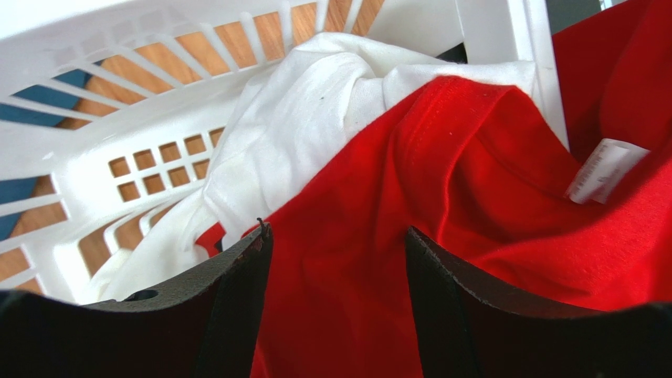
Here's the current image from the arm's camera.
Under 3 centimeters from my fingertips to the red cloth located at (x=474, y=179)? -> No
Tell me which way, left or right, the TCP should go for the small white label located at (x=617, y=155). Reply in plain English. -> Right.
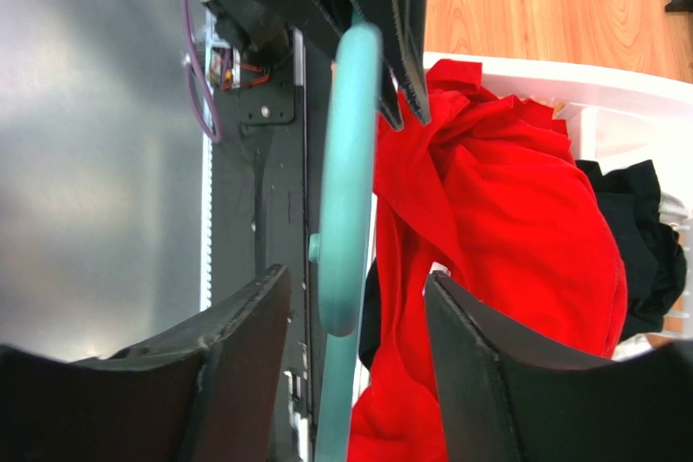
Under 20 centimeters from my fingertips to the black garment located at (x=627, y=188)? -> No
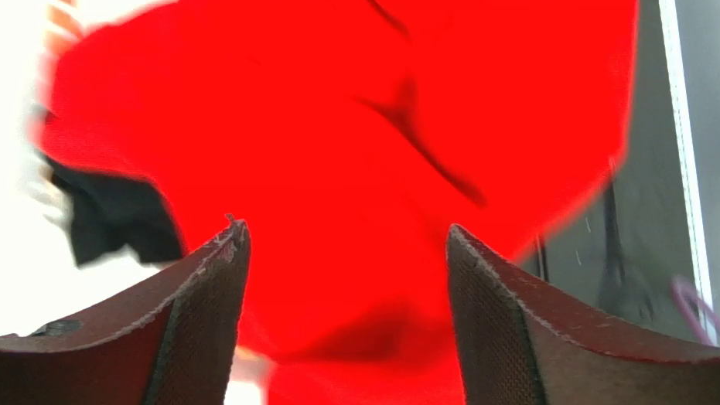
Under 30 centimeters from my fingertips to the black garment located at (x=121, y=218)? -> Yes
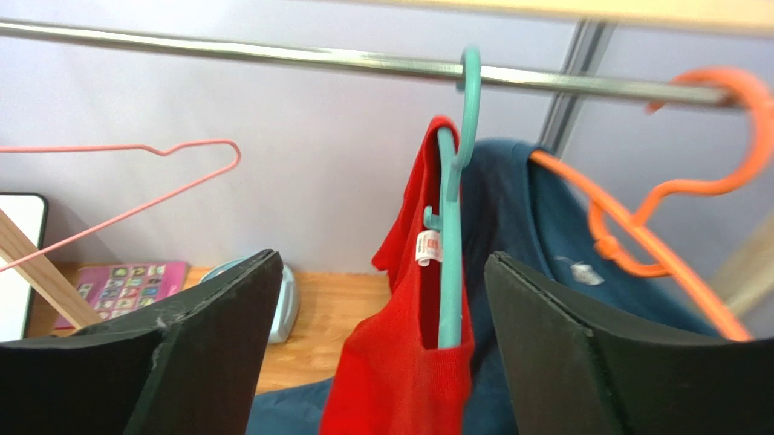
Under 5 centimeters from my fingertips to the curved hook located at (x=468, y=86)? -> No
